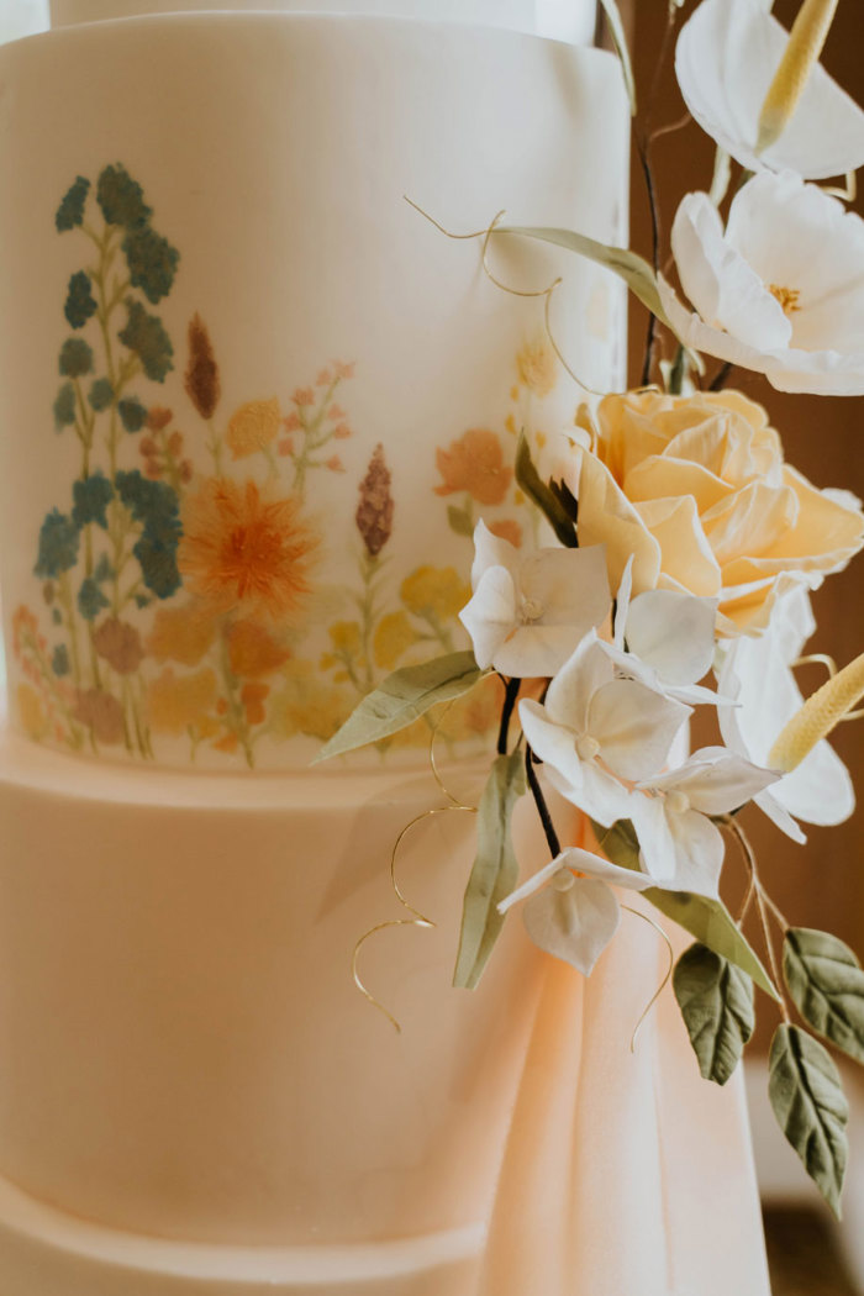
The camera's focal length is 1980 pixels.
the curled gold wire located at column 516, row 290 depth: 0.464 m.
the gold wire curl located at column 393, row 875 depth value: 0.464 m.
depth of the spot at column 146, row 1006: 0.473 m.
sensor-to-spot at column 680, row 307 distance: 0.444 m.
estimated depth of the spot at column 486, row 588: 0.427 m.
